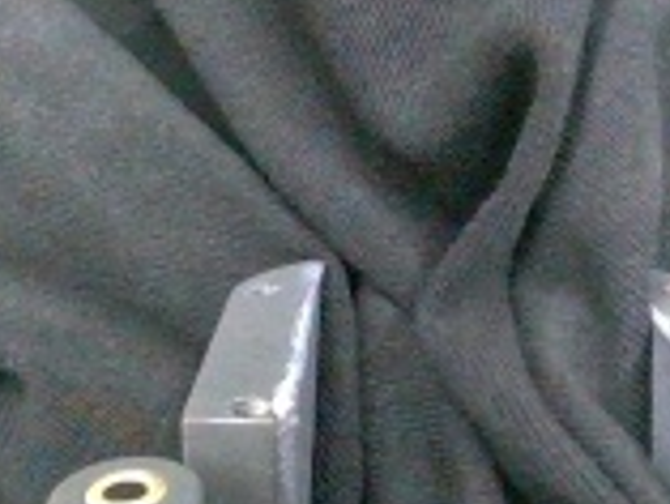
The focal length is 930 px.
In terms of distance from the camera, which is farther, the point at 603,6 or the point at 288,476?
the point at 603,6

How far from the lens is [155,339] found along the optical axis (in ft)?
0.326

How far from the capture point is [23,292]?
0.332 feet

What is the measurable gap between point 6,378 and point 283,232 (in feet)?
0.109

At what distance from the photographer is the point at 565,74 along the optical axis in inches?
3.74

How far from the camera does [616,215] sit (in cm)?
9.4

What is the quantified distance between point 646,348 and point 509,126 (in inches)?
1.10

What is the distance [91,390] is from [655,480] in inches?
2.21

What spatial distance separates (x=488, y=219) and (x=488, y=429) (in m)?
0.021

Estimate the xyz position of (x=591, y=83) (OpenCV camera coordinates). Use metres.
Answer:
(0.027, -0.018, 0.098)

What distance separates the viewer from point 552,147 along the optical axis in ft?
0.310

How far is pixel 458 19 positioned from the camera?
0.325ft

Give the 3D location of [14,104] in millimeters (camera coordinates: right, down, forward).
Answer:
(-36, -16, 106)

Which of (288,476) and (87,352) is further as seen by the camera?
(87,352)

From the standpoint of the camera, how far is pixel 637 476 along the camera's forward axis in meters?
0.084

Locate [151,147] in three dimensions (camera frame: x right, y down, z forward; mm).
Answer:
(-20, -12, 106)

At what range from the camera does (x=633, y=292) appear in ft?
0.305

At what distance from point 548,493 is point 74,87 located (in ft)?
0.223

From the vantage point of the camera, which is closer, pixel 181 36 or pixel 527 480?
pixel 527 480

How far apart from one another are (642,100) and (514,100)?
1.4cm

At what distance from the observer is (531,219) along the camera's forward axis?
0.096 m
